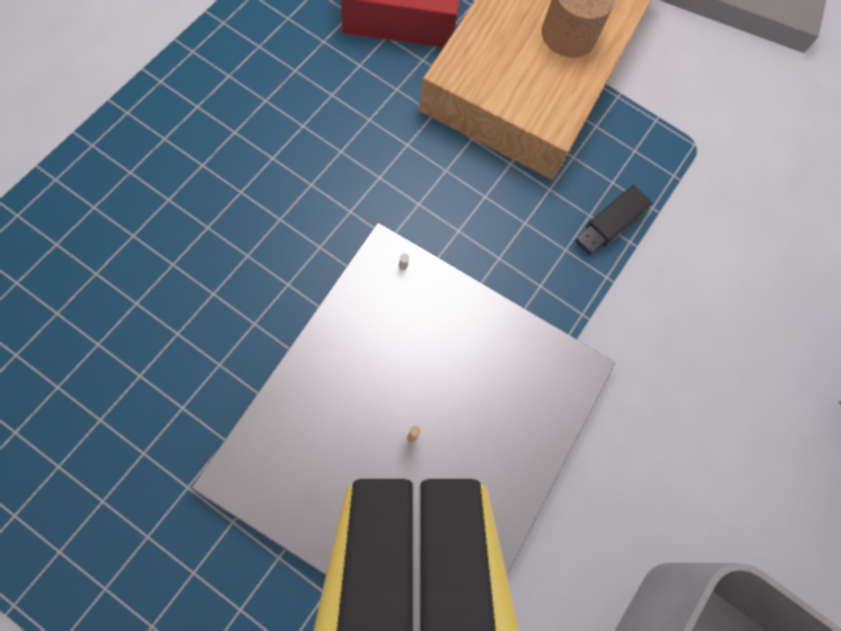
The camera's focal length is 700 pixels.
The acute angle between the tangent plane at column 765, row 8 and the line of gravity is 89°.
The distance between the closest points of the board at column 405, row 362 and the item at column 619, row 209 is 0.050 meters.
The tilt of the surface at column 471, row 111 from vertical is 1°.
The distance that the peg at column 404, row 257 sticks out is 0.010 meters.
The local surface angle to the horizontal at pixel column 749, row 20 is 89°.
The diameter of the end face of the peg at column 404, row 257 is 0.006 meters.
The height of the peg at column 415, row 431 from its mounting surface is 0.020 meters.
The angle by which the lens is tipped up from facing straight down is 20°.
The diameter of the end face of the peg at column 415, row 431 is 0.005 meters.
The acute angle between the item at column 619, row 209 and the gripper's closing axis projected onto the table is 42°.
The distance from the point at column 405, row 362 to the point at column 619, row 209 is 0.151 meters.
